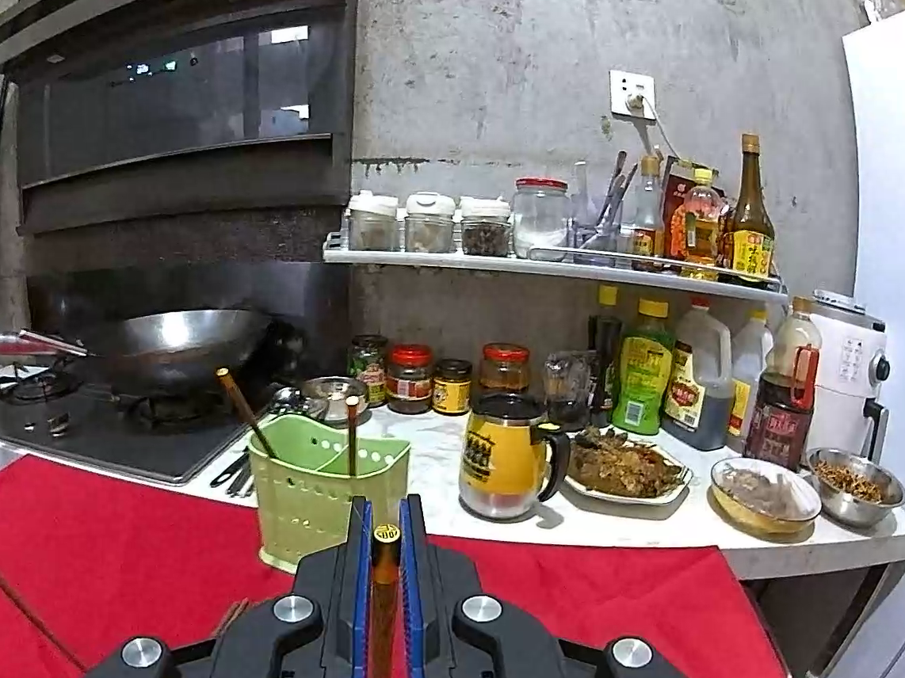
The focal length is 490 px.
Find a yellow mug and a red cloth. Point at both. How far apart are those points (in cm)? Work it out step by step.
Yellow mug: pixel (506, 472), depth ≈ 52.9 cm
Red cloth: pixel (101, 539), depth ≈ 47.4 cm
Difference across the image ≈ 46.5 cm
Depth difference = 52.9 − 47.4 = 5.5 cm
Total distance = √(difference across the image² + depth difference²) = √(46.5² + 5.5²) = 46.8 cm
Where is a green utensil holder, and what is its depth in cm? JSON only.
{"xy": [304, 489], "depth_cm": 42.0}
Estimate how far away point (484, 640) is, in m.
0.069
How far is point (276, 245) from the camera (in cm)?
91.1
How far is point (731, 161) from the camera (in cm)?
67.2
